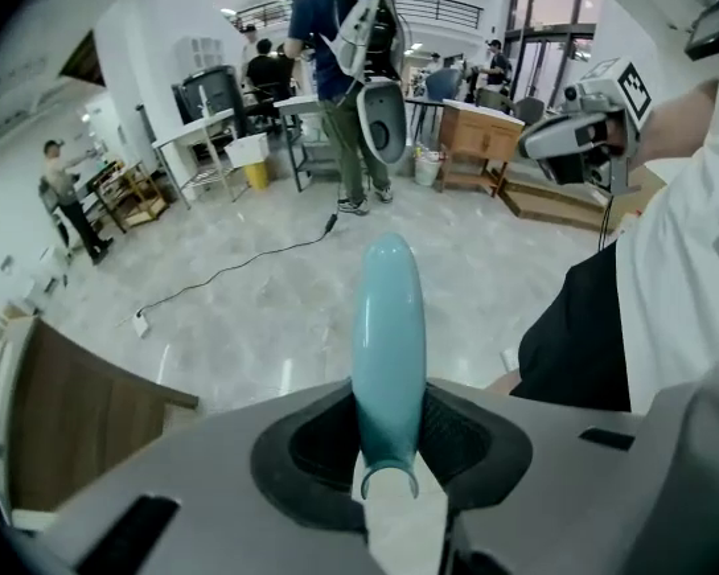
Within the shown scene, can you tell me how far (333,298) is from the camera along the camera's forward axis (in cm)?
103.0

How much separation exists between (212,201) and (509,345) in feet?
8.965

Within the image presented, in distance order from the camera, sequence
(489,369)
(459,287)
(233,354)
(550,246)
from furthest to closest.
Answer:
(550,246) → (459,287) → (233,354) → (489,369)

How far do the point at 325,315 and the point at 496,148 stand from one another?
1.813 metres

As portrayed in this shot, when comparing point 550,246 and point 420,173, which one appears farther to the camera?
point 420,173

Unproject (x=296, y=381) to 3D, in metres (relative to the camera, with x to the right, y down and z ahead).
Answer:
(-0.270, 0.395, 0.796)

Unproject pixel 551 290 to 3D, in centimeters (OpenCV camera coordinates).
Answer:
(124.6, 2.4, 96.5)

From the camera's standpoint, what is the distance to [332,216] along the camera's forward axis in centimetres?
129.6

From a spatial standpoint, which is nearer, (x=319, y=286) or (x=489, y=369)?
(x=489, y=369)

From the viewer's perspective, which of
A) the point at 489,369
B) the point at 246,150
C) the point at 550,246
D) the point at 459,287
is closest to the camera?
the point at 489,369

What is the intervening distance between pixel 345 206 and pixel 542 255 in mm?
1571

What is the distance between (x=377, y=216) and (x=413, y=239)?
1.160ft

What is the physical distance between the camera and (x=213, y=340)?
90.8 cm

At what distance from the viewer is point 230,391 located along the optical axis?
764 mm

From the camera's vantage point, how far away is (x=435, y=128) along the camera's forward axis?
1885mm

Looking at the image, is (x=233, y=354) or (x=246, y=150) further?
(x=246, y=150)

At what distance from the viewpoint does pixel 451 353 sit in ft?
2.692

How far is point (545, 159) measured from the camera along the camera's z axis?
145 millimetres

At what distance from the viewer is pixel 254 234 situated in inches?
54.06

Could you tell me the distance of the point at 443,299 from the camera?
3.243 feet

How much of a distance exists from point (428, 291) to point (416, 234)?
47.1 cm

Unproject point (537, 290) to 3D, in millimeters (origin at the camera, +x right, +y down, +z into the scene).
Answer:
(1111, 22, 977)

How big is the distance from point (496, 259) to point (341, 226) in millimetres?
1080
